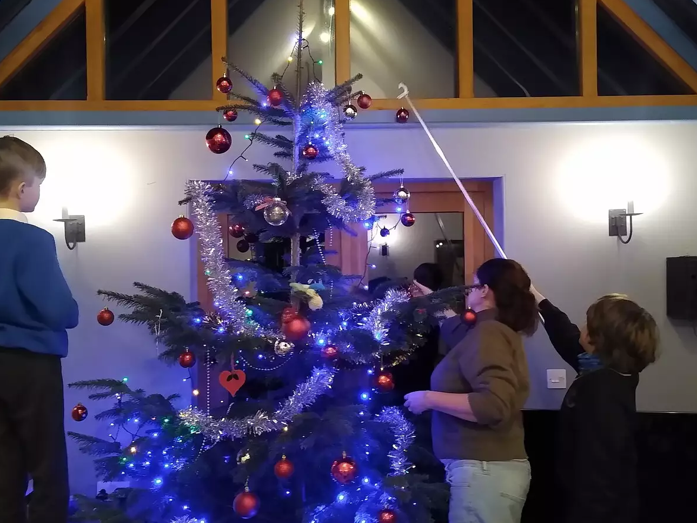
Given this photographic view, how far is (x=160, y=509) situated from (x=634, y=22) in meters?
3.32

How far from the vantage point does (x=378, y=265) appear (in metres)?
3.40

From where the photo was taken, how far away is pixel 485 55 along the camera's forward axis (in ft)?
11.6

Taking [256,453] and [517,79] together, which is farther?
[517,79]

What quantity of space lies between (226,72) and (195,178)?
1.97ft

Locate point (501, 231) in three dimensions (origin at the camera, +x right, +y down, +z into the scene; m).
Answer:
(0.80, -0.16, 3.37)

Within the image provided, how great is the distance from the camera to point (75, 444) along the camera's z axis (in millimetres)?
3143

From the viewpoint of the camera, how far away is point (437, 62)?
3579 mm

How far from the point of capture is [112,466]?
2.16 metres

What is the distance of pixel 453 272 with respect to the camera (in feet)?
11.4

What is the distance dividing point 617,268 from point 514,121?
0.93 meters

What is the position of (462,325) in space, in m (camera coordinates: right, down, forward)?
(0.46, 0.26, 2.58)

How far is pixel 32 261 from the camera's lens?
1732mm

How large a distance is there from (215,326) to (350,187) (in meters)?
0.67

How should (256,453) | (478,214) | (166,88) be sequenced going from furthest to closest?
(166,88) > (478,214) > (256,453)

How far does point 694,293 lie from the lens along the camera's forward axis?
126 inches

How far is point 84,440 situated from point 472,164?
2250mm

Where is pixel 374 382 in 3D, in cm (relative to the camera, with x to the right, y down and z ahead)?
(9, 44, 232)

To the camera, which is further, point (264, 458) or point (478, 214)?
point (478, 214)

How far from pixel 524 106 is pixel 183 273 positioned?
200cm

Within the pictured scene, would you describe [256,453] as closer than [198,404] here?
Yes

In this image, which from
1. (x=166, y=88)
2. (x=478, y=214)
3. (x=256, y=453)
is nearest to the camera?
(x=256, y=453)

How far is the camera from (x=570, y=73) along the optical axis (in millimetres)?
3575
